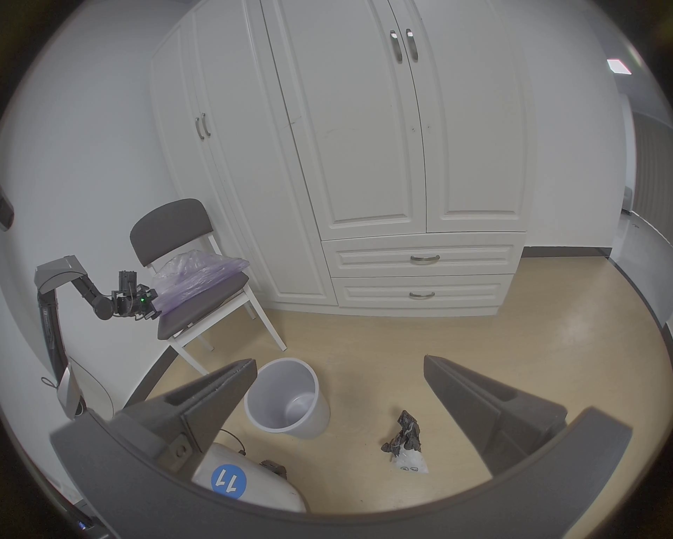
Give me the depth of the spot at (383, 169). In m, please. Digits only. 0.515
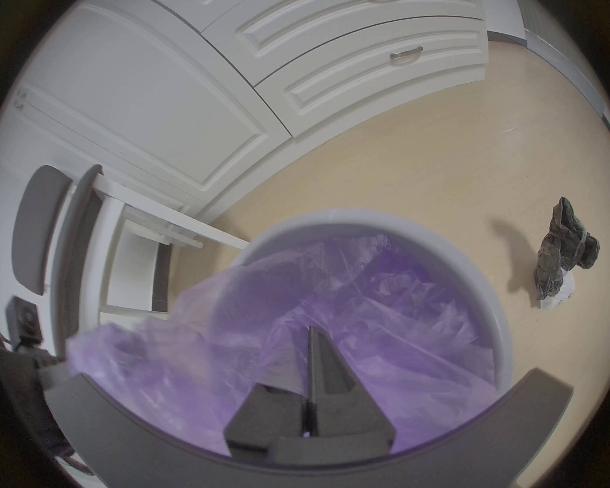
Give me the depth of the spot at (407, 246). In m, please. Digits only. 0.082
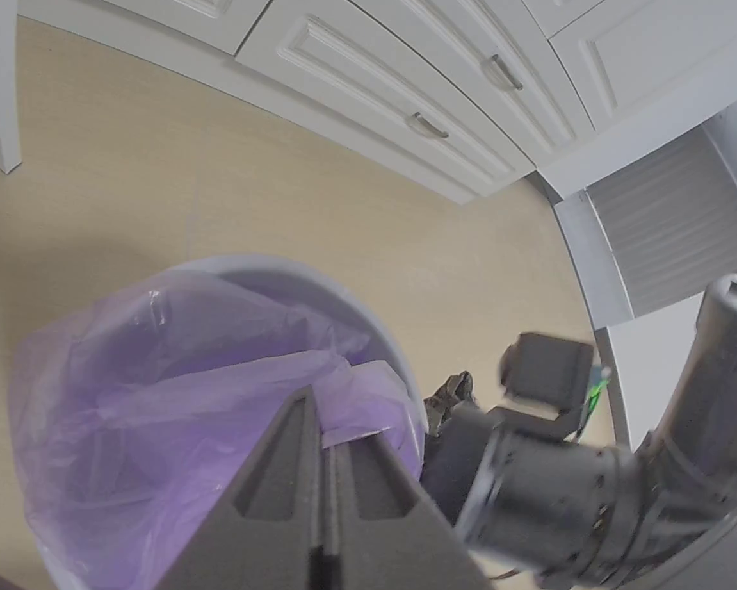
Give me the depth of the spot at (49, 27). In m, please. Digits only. 0.247
